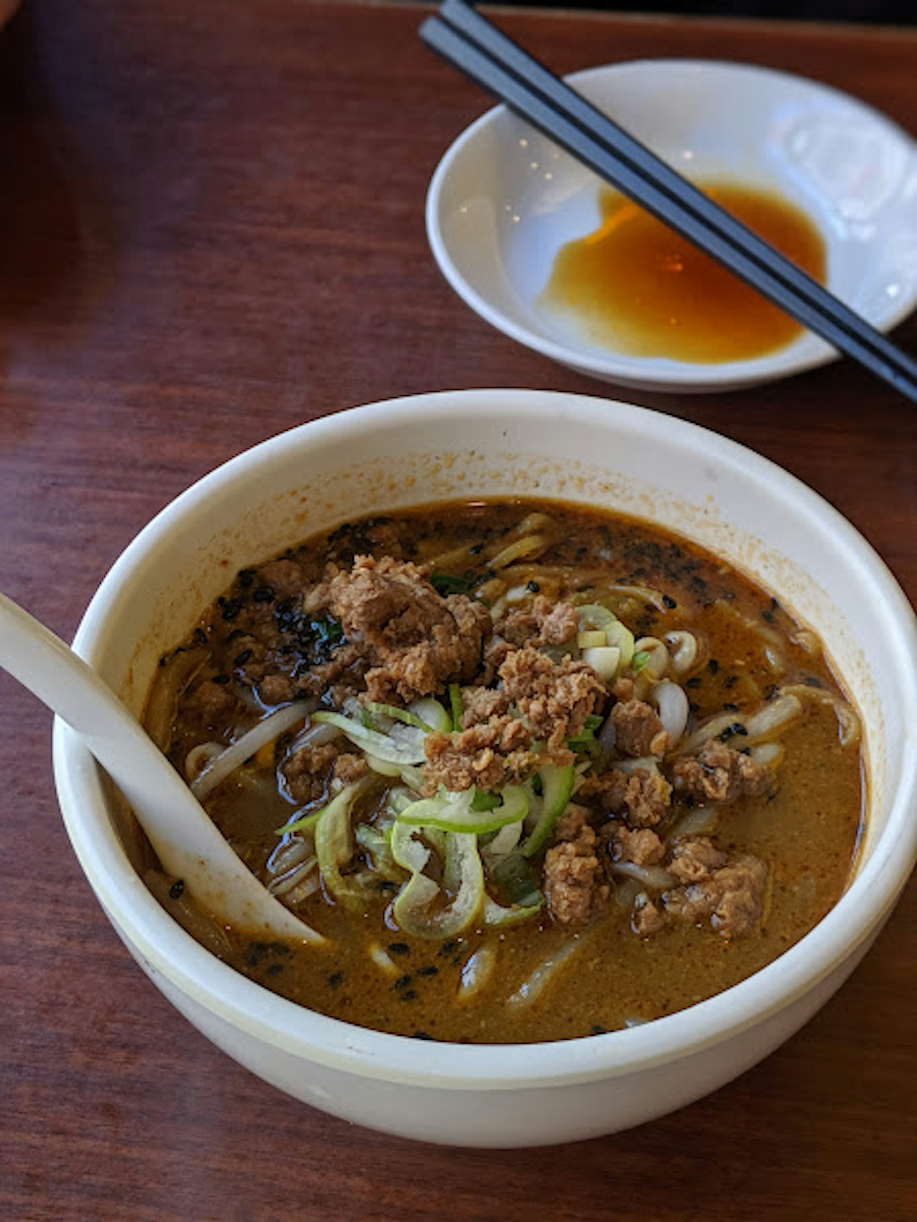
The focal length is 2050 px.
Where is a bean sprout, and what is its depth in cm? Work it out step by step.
Pixel: (247, 747)
Edges: (192, 792), (303, 702)
Size in pixels = √((303 − 192)² + (792 − 702)²) = 143 px
True size ≈ 3.2 cm
Depth = focal length × true size / size in pixels = 2050 × 3.2 / 143 = 45.9 cm
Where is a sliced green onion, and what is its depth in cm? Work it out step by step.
Pixel: (466, 812)
Edges: (399, 816), (527, 807)
Size in pixels = √((527 − 399)² + (816 − 807)²) = 128 px
True size ≈ 2.7 cm
Depth = focal length × true size / size in pixels = 2050 × 2.7 / 128 = 43.2 cm
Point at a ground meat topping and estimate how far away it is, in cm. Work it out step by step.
Pixel: (402, 627)
Edges: (327, 581), (473, 671)
Size in pixels = √((473 − 327)² + (671 − 581)²) = 172 px
True size ≈ 3.8 cm
Depth = focal length × true size / size in pixels = 2050 × 3.8 / 172 = 45.3 cm
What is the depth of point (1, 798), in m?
0.489
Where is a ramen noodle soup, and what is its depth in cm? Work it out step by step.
Pixel: (512, 769)
Edges: (151, 730), (860, 803)
Size in pixels = √((860 − 151)² + (803 − 730)²) = 713 px
True size ≈ 15.6 cm
Depth = focal length × true size / size in pixels = 2050 × 15.6 / 713 = 44.9 cm
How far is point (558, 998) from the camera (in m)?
0.422
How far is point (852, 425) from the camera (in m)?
0.565
